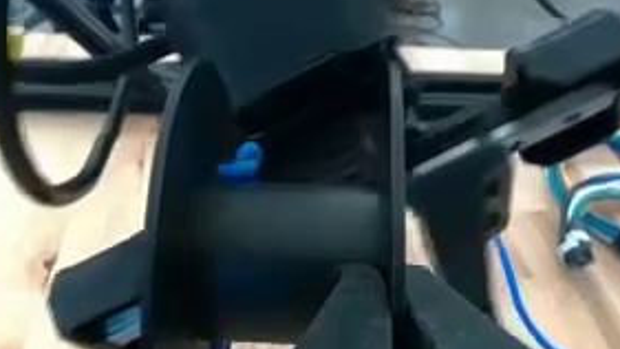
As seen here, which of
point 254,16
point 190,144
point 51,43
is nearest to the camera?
point 190,144

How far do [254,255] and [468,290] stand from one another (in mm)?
92

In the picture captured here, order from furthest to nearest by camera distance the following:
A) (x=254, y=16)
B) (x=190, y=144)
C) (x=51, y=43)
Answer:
(x=51, y=43) → (x=254, y=16) → (x=190, y=144)

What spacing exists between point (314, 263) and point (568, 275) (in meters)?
0.392

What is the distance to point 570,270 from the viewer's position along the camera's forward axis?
471 mm

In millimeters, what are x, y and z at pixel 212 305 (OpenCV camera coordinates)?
(-17, 23, 124)

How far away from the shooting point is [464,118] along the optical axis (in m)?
0.202

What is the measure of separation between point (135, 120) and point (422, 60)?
316 millimetres

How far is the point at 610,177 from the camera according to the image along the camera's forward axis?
565 mm

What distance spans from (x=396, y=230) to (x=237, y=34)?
0.234 ft

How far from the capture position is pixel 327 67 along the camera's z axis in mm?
157

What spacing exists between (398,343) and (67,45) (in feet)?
2.218

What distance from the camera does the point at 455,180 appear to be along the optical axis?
18.8cm

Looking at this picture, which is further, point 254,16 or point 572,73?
point 572,73

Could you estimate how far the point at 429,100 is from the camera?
64.8cm

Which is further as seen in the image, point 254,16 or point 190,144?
point 254,16

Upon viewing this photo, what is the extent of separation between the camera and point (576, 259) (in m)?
0.455

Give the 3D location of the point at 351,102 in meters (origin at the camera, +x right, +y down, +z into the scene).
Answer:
(0.010, -0.017, 0.167)

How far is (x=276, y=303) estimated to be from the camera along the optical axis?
122mm

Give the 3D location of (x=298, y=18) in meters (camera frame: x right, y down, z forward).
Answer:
(-0.002, -0.035, 0.159)

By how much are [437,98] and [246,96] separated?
1.705 feet

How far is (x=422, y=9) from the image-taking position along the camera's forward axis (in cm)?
328.8
